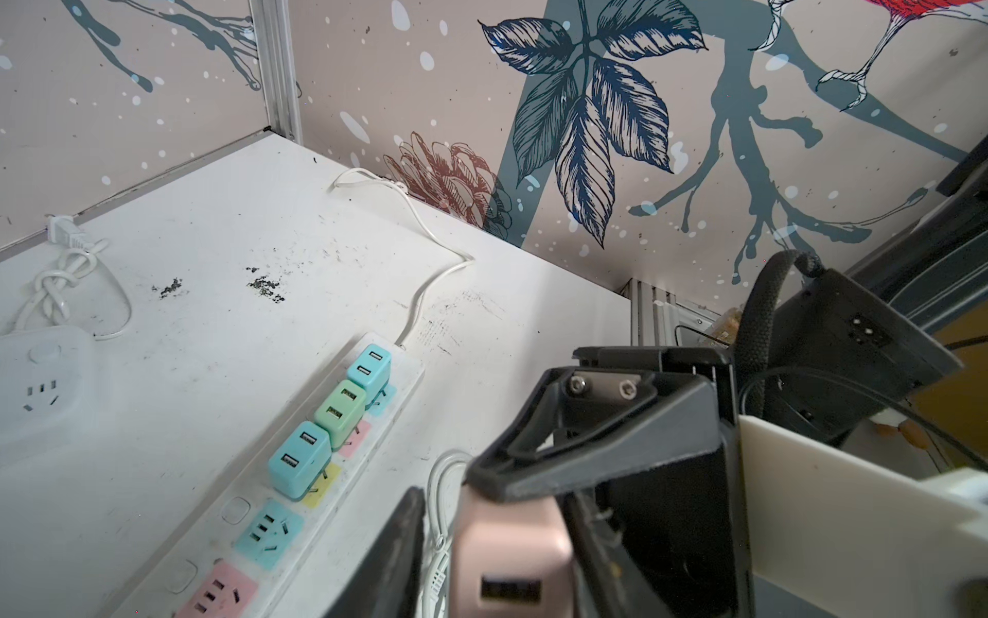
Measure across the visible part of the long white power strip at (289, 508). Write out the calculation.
Real size ≈ 8.3 cm
Opposite edges: (240, 467), (320, 534)
Apparent size = sqrt((320 - 240)^2 + (534 - 467)^2) = 104 px
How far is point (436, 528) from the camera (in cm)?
31.5
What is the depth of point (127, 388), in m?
0.318
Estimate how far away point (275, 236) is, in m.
0.481
